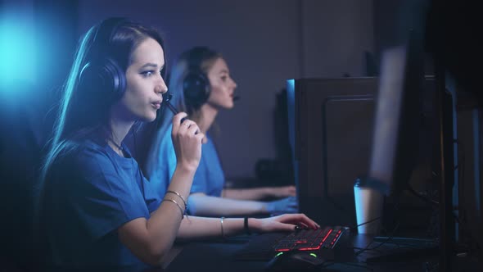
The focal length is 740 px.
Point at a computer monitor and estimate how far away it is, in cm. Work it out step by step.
Location: (397, 118)
Edge pixels: (387, 193), (408, 43)
Span in pixels = sqrt((408 - 387)^2 + (193 - 43)^2) = 151 px
Actual span: about 27.8 cm
Distance = focal length * actual span / span in pixels = 740 * 27.8 / 151 = 136.2 cm
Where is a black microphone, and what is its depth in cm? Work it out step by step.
Location: (171, 106)
Edge pixels: (164, 95), (182, 123)
Span in pixels = sqrt((182 - 164)^2 + (123 - 95)^2) = 33 px
Actual span: about 7.8 cm
Distance = focal length * actual span / span in pixels = 740 * 7.8 / 33 = 174.9 cm
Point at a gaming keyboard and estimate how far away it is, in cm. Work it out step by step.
Location: (295, 242)
Edge pixels: (235, 254), (349, 236)
Span in pixels = sqrt((349 - 235)^2 + (254 - 236)^2) = 115 px
Actual span: about 24.7 cm
Distance = focal length * actual span / span in pixels = 740 * 24.7 / 115 = 158.9 cm
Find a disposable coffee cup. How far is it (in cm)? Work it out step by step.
Location: (367, 208)
Edge pixels: (362, 180), (372, 233)
Span in pixels = sqrt((372 - 362)^2 + (233 - 180)^2) = 54 px
Actual span: about 13.0 cm
Distance = focal length * actual span / span in pixels = 740 * 13.0 / 54 = 178.1 cm
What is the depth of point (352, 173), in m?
1.853
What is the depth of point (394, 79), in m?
1.342
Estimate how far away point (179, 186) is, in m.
1.596
